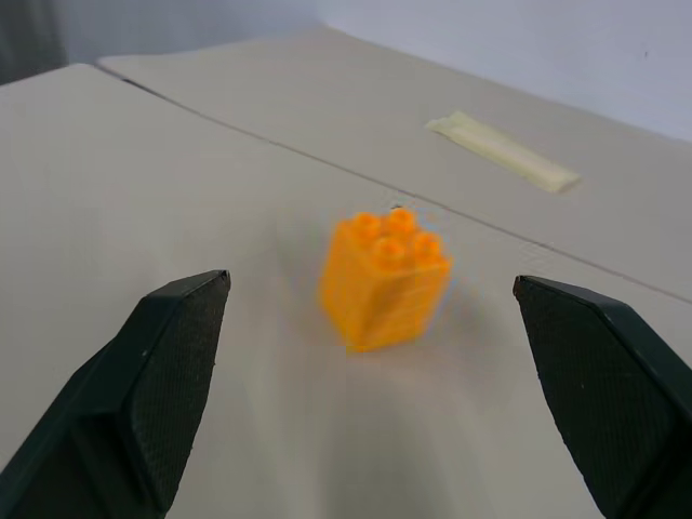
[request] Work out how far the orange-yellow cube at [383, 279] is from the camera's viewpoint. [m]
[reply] Estimated at 0.140 m.
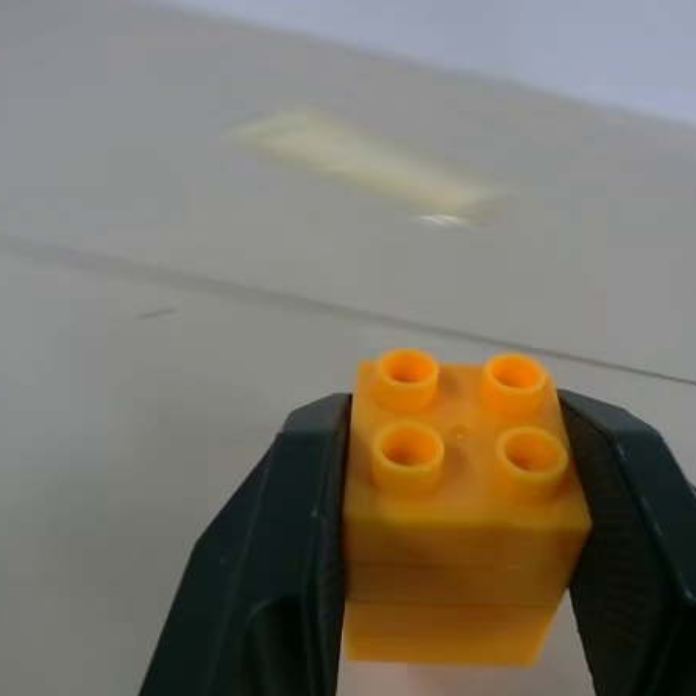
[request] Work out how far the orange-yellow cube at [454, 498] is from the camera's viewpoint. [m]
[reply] Estimated at 0.076 m.
